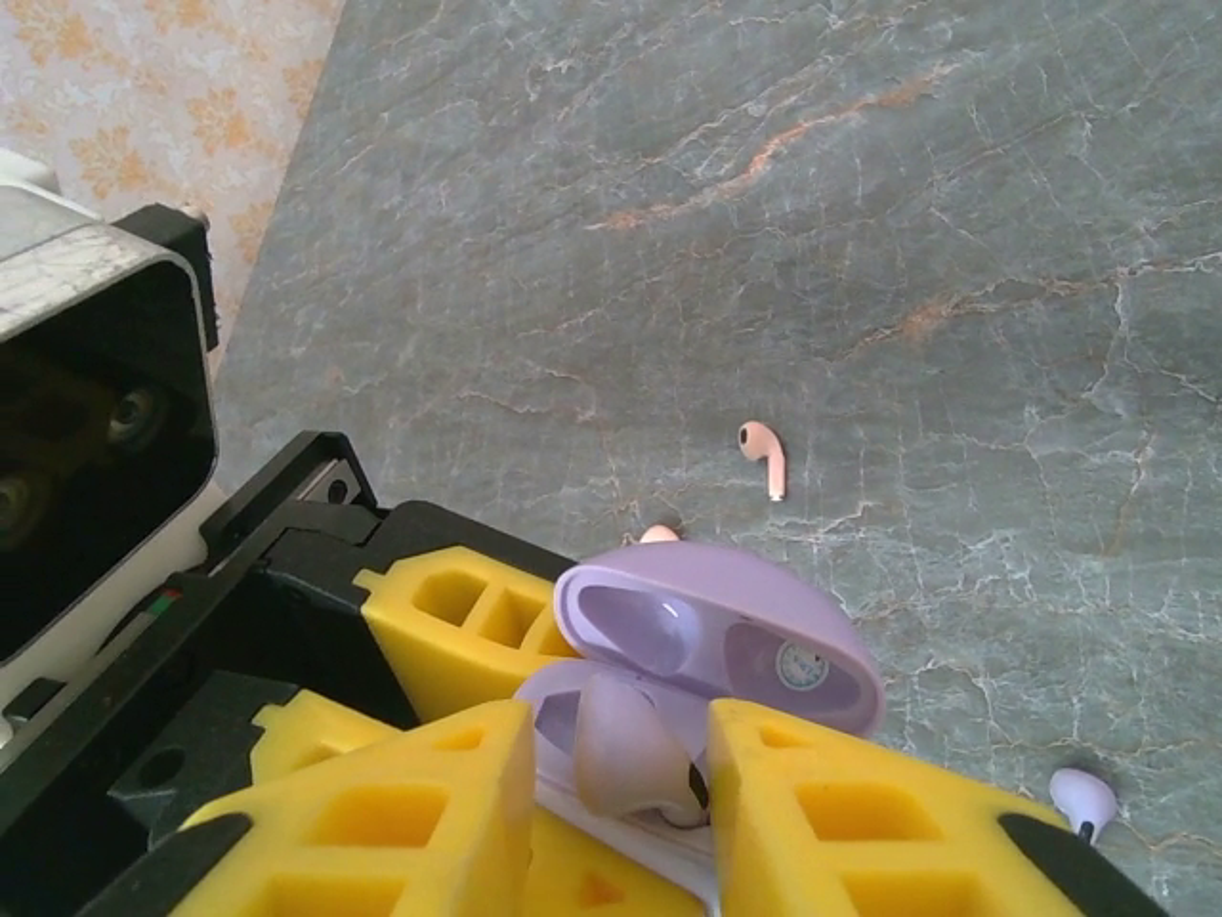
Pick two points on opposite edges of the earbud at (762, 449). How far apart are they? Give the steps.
Actual span ≈ 3.0 cm
Edge pixels: (746, 422), (786, 487)
Apparent span = √((786 - 746)² + (487 - 422)²) = 76 px
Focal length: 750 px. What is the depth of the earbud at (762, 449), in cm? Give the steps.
Distance = focal length × actual span / apparent span = 750 × 3.0 / 76 = 29.6 cm
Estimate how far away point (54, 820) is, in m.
0.095
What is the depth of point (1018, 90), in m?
0.275
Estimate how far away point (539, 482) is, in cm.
37.3
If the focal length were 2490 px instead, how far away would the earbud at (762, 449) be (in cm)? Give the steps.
Distance = focal length × actual span / apparent span = 2490 × 3.0 / 76 = 98.3 cm
